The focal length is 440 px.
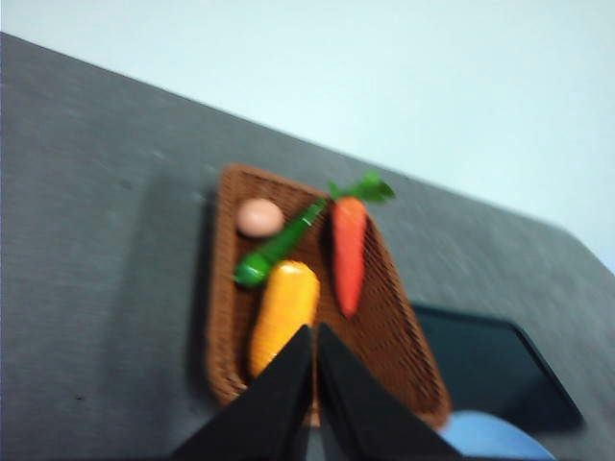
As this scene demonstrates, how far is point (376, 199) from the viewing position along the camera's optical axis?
53.1 centimetres

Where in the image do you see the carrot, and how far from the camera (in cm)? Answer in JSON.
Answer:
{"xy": [348, 252], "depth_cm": 48.0}

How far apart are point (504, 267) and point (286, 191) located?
47.2 cm

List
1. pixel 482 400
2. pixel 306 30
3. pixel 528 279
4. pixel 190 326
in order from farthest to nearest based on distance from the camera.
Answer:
pixel 528 279
pixel 306 30
pixel 482 400
pixel 190 326

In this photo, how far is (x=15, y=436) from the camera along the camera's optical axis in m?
0.256

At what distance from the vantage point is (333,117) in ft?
2.653

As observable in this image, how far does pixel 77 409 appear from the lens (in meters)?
0.283

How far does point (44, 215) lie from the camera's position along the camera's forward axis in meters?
0.394

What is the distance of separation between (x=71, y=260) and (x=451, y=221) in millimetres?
661

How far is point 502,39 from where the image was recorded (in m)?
0.773

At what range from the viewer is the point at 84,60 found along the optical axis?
2.157 ft

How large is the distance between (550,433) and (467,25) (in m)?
0.629

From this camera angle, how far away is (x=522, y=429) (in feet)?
1.516

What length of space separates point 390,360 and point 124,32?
1.942ft

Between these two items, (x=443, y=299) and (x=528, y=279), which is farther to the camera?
(x=528, y=279)

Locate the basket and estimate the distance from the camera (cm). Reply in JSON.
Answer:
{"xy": [389, 332], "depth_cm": 41.8}

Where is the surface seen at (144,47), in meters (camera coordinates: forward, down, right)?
(0.664, -0.278, -0.257)

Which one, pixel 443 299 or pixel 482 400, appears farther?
pixel 443 299

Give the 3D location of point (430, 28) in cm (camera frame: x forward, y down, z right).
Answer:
(73.4, -34.0, 19.4)

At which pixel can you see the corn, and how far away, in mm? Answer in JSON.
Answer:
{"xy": [282, 312], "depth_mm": 356}
